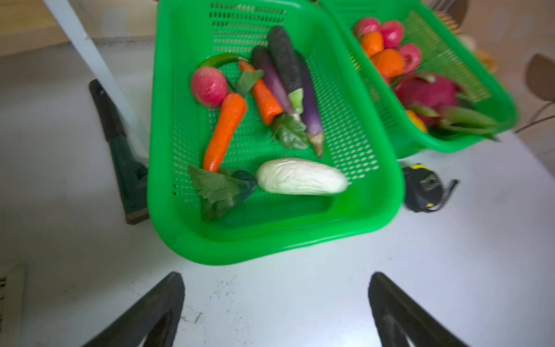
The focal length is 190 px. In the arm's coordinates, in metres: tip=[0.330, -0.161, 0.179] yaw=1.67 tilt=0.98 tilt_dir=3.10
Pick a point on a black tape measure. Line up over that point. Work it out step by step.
Black tape measure: pixel (426, 197)
Spot straight below the gripper: (247, 285)
Offset right in the picture ≈ 0.269 m
Offset up in the picture ≈ 0.112 m
Picture right, in the arm's axes = (cos(yaw), sin(yaw)) = (cos(1.67), sin(1.67)) = (-0.099, 0.995)
Picture up, in the arm's axes = (-sin(yaw), cos(yaw)) = (-0.995, -0.099)
Move = offset right · picture right + offset up · picture up = 0.269 · (-0.099, 0.995) + 0.112 · (-0.995, -0.099) = (-0.138, 0.257) m
Target = tip + move = (0.330, -0.161) + (-0.138, 0.257) = (0.192, 0.096) m
Distance to move = √((-0.138)² + 0.257²) = 0.292 m
Lined up to begin with (within 0.02 m)? 0.292 ≥ 0.02, so no
